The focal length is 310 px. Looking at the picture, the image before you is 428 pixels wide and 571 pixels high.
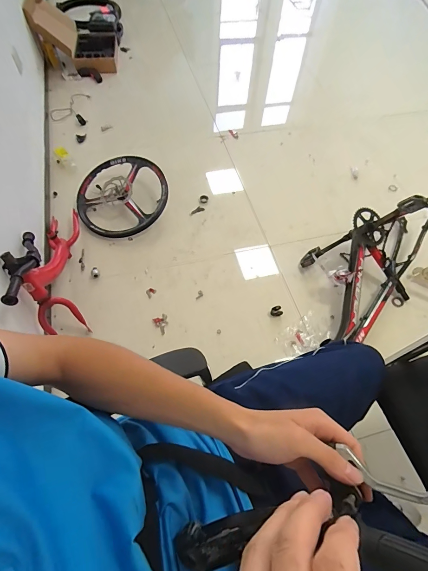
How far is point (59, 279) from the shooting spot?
1.230 meters

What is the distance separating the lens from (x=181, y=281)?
1.284 m

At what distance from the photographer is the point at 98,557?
25.0 centimetres

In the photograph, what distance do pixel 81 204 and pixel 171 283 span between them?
614 mm

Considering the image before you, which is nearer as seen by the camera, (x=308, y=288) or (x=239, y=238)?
(x=308, y=288)

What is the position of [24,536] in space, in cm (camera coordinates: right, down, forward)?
(-13.2, 17.5, 21.1)

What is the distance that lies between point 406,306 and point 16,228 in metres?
1.466

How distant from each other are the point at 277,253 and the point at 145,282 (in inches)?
22.83

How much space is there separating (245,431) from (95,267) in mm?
1092

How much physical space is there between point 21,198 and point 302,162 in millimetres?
1476

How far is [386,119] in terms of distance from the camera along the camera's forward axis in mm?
1736

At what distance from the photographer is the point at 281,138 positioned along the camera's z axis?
5.787 feet

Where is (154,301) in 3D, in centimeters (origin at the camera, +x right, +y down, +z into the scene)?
(-23.4, 6.5, 121.5)

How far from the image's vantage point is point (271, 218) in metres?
2.131

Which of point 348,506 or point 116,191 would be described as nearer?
point 348,506

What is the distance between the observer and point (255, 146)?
1847 millimetres

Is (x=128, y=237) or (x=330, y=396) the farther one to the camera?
(x=128, y=237)

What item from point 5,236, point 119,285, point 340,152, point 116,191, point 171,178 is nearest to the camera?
point 5,236

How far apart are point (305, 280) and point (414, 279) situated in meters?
0.434

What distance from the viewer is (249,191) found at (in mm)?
2064

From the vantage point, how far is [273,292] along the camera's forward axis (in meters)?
1.247

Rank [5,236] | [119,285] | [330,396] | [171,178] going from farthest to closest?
[171,178] > [119,285] > [5,236] > [330,396]

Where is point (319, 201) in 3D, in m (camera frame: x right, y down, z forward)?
(0.647, -0.518, 1.946)
